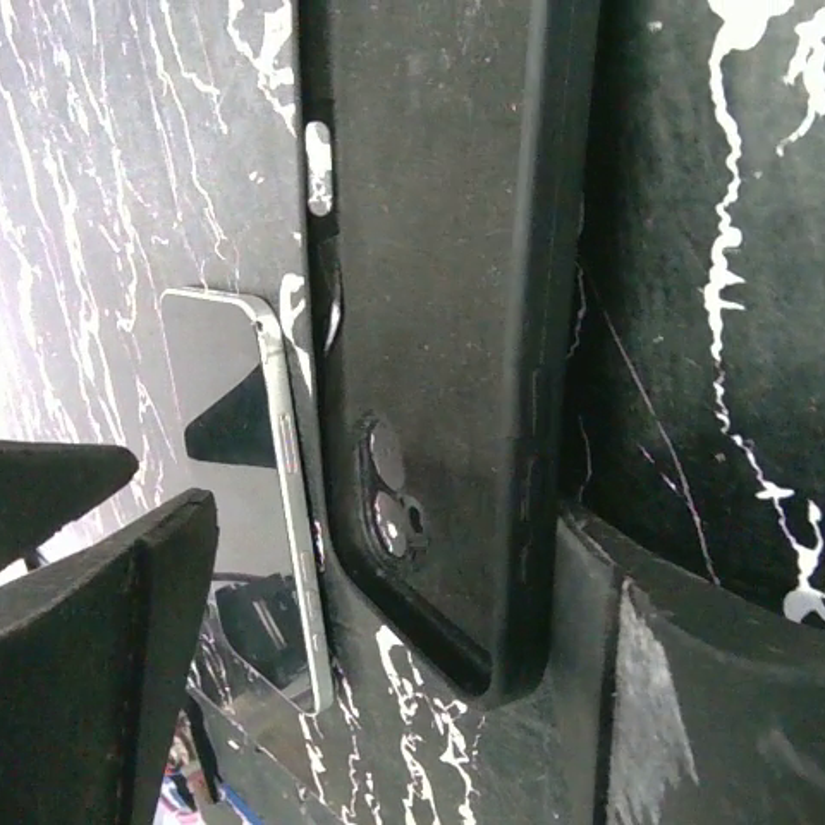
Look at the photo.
Question: Along the gripper's forward direction, how far do the fingertips have left to the black phone case seen at (447, 90)? Answer in cm. Roughly is fine. Spell it out.
Answer: Four centimetres

Question: Does the extended centerline of the gripper come within 3.2 centimetres of the black phone case seen at (447, 90)?
Answer: No

